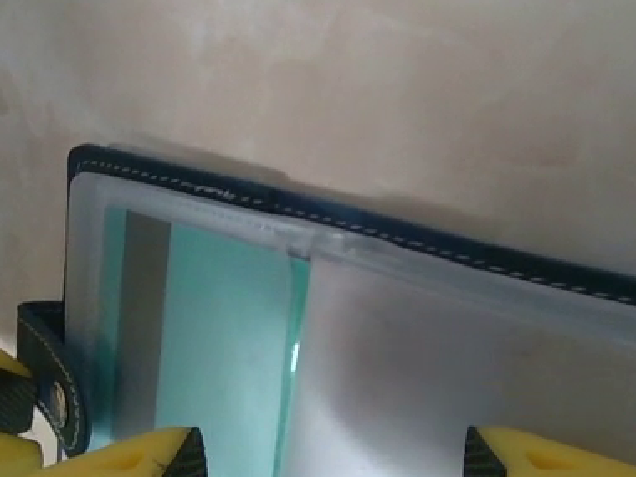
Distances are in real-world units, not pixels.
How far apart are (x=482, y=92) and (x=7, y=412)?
129 millimetres

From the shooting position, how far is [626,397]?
0.09m

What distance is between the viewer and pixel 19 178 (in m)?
0.18

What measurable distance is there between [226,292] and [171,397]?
2.9 centimetres

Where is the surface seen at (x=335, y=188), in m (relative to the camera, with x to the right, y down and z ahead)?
(0.003, -0.009, 0.120)

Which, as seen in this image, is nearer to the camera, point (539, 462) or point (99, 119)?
point (539, 462)

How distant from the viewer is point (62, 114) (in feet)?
0.53

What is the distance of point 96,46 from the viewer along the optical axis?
0.499 feet

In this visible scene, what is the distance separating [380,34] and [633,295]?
58 mm

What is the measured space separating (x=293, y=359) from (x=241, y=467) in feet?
0.09

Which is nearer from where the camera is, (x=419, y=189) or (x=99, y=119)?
(x=419, y=189)

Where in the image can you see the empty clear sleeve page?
[499, 389]

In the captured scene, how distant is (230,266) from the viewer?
12.3 centimetres

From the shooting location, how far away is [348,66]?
116 mm

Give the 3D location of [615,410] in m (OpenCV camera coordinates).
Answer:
(0.040, 0.023, 0.088)

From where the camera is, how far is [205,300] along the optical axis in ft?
0.42

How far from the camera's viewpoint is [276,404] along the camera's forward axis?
11.9 centimetres

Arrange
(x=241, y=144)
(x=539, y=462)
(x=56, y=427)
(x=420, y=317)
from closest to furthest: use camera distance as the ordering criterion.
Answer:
(x=539, y=462) < (x=420, y=317) < (x=241, y=144) < (x=56, y=427)
